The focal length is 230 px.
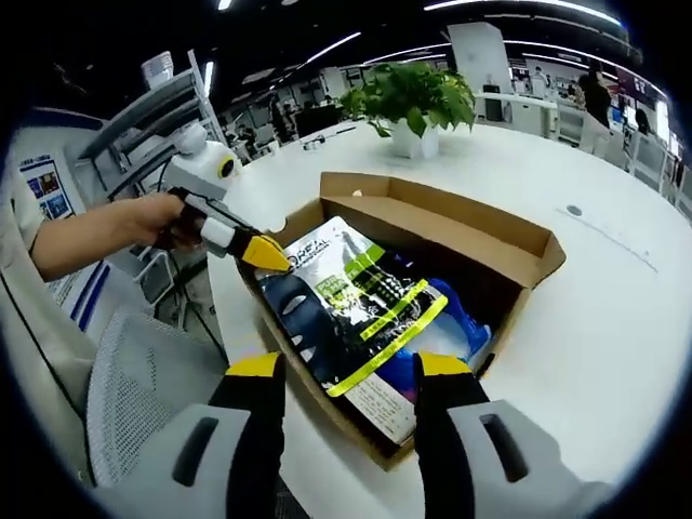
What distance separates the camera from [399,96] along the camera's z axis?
0.445 meters

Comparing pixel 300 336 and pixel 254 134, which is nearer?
pixel 300 336

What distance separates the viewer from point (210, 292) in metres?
1.638

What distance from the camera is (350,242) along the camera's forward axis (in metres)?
0.233

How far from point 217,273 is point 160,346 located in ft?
0.818

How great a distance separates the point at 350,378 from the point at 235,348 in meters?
0.204

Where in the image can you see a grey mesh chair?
(141,400)

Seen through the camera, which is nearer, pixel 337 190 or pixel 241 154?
pixel 337 190

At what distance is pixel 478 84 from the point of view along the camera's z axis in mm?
3306

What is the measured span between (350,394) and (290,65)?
692.5cm

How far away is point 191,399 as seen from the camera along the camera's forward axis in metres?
0.181

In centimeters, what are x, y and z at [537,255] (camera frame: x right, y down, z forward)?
(24.7, 0.0, 21.9)

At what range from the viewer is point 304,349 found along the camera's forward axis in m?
0.170

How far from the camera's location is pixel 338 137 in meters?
1.104

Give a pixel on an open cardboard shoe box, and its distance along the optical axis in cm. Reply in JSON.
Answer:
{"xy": [433, 211], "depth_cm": 34.5}

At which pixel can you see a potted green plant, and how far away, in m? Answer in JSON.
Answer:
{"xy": [411, 103], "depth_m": 0.453}

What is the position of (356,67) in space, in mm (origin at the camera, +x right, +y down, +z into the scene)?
(253, -5167, 4686)

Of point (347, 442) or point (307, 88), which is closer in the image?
point (347, 442)

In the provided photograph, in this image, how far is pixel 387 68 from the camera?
41.1 centimetres

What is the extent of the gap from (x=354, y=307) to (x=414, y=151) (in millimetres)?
557

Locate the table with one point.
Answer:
(606, 324)
